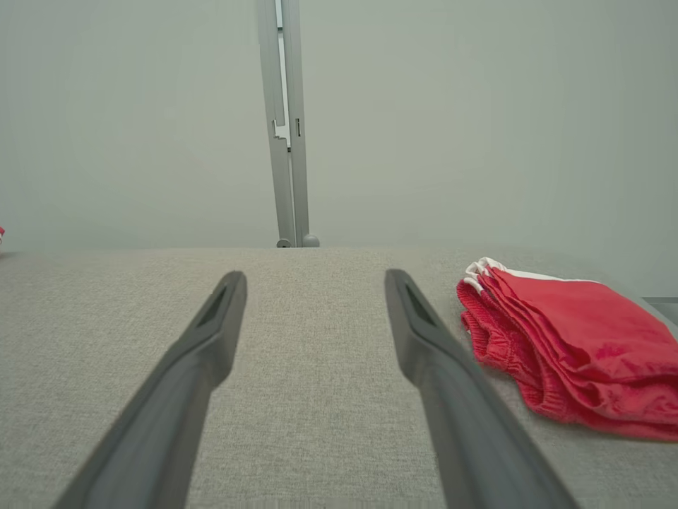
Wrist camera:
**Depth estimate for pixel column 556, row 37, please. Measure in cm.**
65.0 cm

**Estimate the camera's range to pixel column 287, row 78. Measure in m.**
0.668 m

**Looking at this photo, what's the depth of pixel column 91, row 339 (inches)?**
11.6 in

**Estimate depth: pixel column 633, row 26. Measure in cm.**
64.3 cm

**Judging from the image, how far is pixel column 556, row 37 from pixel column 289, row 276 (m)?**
0.664 m

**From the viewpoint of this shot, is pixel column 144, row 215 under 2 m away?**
yes

